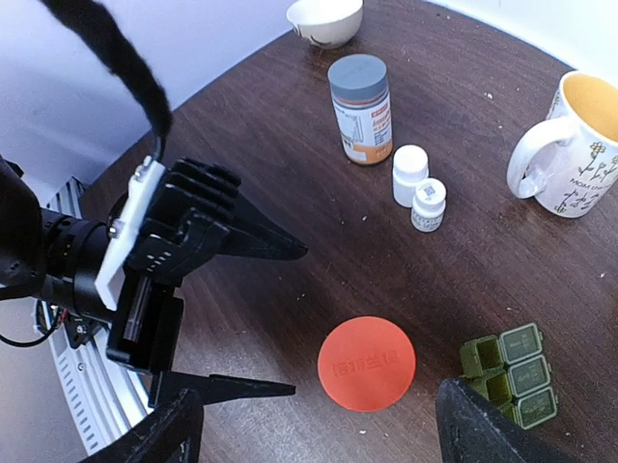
- More than 1 centimeter wide: is that true of the white bottle at (410, 169)?
(a) No (b) Yes
- (b) Yes
- Estimate, in the real 3D scene, the distance from the container at (357, 77) to the white bottle at (410, 169).
(a) 18.3 centimeters (b) 8.9 centimeters
- (b) 8.9 centimeters
